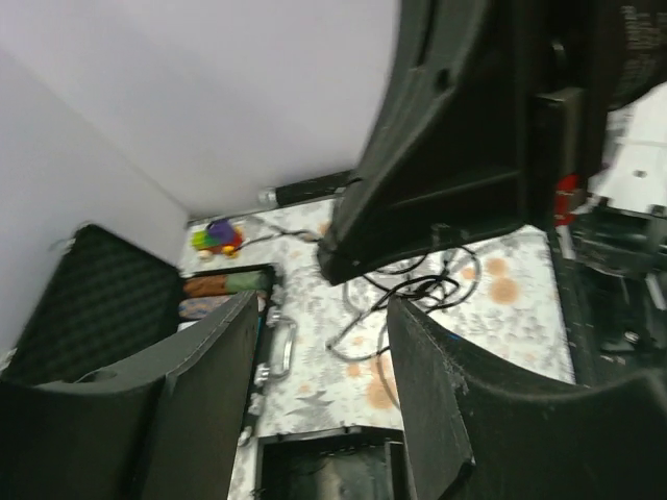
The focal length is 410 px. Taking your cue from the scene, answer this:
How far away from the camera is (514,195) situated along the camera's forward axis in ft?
0.500

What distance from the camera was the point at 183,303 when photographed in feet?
2.480

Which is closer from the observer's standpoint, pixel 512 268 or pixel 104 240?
pixel 512 268

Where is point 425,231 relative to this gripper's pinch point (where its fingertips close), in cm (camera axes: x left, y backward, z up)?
(-4.0, -1.0, 2.7)

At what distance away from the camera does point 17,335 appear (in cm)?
59.3

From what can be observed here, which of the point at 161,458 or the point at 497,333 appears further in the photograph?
the point at 497,333

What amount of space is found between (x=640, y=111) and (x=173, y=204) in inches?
33.19

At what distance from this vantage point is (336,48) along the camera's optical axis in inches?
23.26

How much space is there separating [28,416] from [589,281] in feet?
1.992

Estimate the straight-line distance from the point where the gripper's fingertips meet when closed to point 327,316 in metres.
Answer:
0.520

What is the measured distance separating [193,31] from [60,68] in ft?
0.812

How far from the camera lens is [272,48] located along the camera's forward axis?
599 millimetres

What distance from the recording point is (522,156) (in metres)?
0.143

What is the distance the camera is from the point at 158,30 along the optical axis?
1.926ft

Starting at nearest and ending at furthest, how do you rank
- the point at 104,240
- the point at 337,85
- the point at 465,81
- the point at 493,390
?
the point at 493,390, the point at 465,81, the point at 337,85, the point at 104,240

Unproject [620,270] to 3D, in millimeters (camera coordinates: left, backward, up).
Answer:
(-311, -425, -17)

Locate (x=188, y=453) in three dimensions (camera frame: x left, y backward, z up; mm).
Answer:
(26, -77, -38)

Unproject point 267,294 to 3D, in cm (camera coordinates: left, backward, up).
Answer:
(9.7, -69.0, -6.8)

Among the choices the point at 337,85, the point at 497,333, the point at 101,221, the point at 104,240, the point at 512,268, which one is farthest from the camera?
the point at 101,221

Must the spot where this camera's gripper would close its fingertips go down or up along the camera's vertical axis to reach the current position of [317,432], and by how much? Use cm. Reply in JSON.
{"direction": "down", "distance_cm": 19.7}

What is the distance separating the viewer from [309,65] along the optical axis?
0.618 meters

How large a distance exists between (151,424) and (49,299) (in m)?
0.671

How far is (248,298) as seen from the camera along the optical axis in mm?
136

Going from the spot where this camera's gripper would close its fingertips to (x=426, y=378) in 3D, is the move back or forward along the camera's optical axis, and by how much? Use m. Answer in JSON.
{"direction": "back", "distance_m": 0.056}

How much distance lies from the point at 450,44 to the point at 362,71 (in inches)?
21.10

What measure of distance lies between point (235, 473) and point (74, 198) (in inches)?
20.80

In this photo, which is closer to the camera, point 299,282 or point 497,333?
point 497,333
